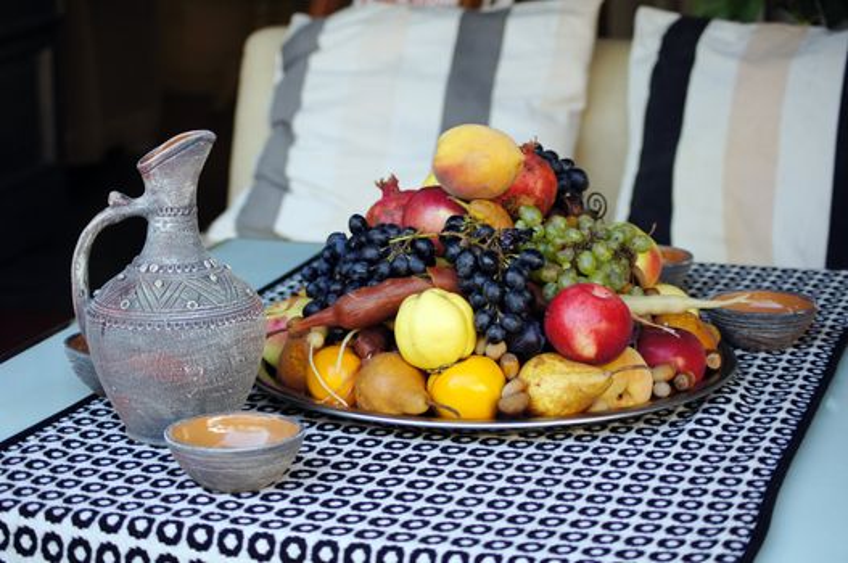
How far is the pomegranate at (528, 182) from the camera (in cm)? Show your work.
Endpoints: (528, 142), (528, 206)
True span: about 6.4 cm
Span in the image = 206 - 142 = 64 px
Focal length: about 1970 px
Depth = focal length * true span / span in the image = 1970 * 6.4 / 64 = 197.0 cm
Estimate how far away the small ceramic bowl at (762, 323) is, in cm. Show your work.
Endpoints: (708, 312), (815, 319)
True span: about 11.1 cm
Span in the image = sqrt((815 - 708)^2 + (319 - 312)^2) = 107 px
Depth = focal length * true span / span in the image = 1970 * 11.1 / 107 = 204.4 cm
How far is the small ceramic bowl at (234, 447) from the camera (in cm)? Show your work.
Endpoints: (164, 437), (303, 437)
True span: about 11.5 cm
Span in the image = 303 - 164 = 139 px
Depth = focal length * true span / span in the image = 1970 * 11.5 / 139 = 163.0 cm
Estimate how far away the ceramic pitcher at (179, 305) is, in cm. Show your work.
Endpoints: (153, 149), (228, 412)
True span: about 23.9 cm
Span in the image = sqrt((228 - 153)^2 + (412 - 149)^2) = 273 px
Depth = focal length * true span / span in the image = 1970 * 23.9 / 273 = 172.5 cm
